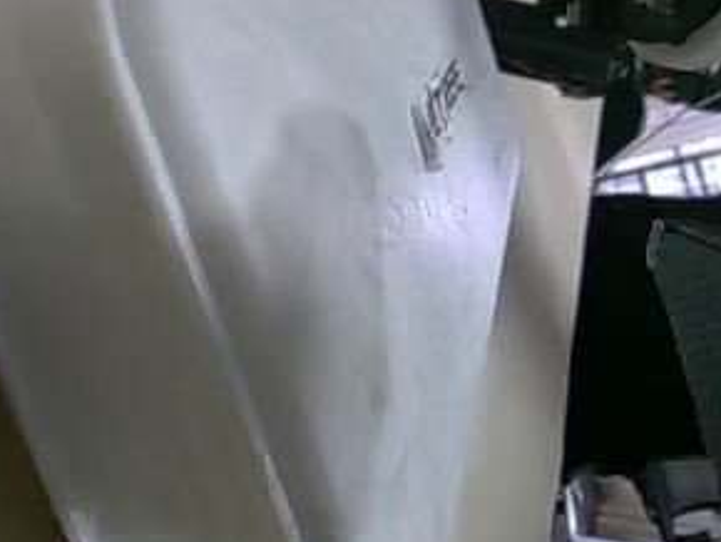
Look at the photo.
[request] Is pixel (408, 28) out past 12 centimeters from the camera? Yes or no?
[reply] Yes
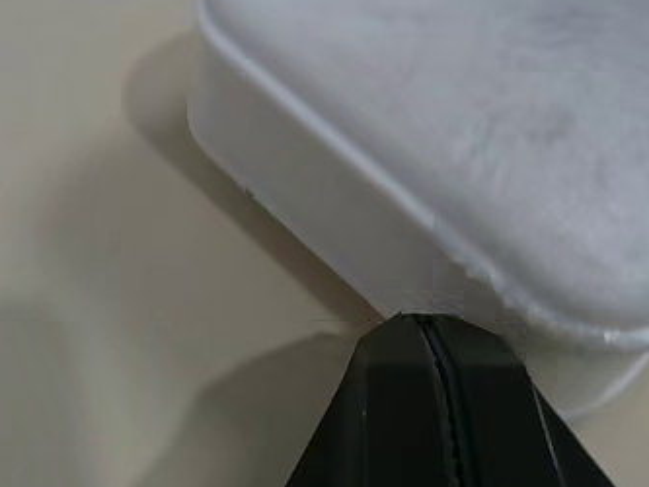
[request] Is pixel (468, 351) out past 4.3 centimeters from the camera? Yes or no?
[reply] Yes
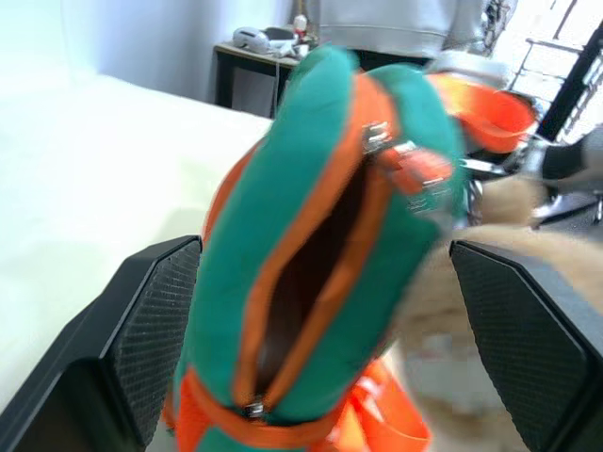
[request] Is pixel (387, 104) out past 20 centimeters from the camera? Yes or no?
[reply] No
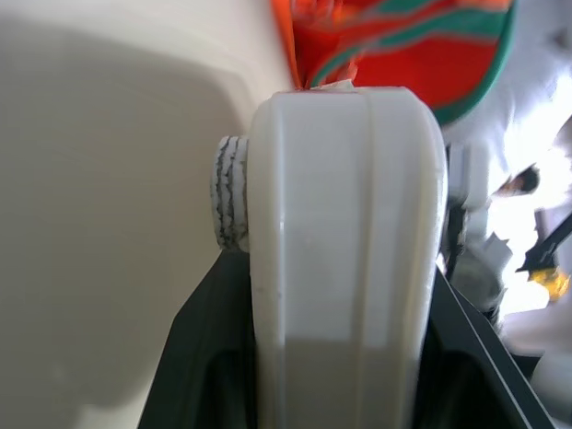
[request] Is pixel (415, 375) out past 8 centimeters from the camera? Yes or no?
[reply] No
